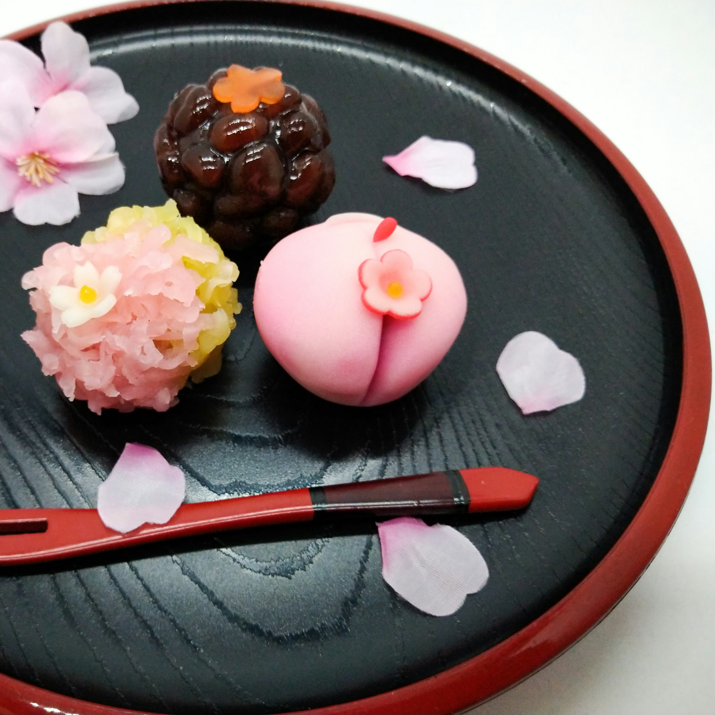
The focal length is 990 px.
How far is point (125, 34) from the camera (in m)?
0.293
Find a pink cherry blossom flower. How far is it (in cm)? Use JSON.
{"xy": [38, 155], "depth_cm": 26.0}
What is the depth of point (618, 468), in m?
0.213
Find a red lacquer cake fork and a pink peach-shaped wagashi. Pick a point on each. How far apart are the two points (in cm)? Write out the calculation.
Red lacquer cake fork: at (220, 515), depth ≈ 20.4 cm
Pink peach-shaped wagashi: at (357, 307), depth ≈ 20.0 cm
Offset across the image ≈ 5.1 cm
Depth offset = 20.4 − 20.0 = 0.4 cm
Distance = √(offset across the image² + depth offset²) = √(5.1² + 0.4²) = 5.1 cm
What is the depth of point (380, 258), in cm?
20.3
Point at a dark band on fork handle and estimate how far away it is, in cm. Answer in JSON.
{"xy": [394, 496], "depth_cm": 20.5}
